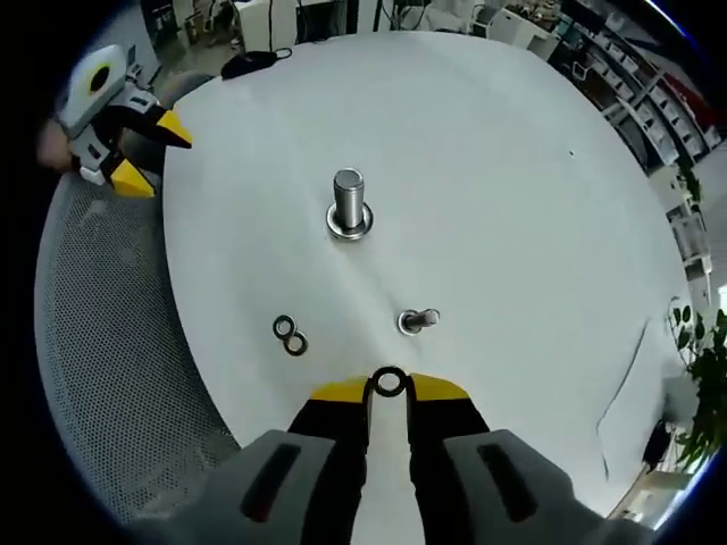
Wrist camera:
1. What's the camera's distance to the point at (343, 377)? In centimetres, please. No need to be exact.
Around 17 centimetres.
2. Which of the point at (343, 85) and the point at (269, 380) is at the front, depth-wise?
The point at (269, 380).
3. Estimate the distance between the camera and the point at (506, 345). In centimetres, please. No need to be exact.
Around 19 centimetres.
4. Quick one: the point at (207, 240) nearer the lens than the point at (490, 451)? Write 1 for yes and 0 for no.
0
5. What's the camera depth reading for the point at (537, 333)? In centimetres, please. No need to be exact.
Around 19 centimetres.
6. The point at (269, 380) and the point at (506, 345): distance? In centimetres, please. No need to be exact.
Around 20 centimetres.
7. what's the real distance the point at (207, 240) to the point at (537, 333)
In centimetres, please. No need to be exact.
Around 33 centimetres.
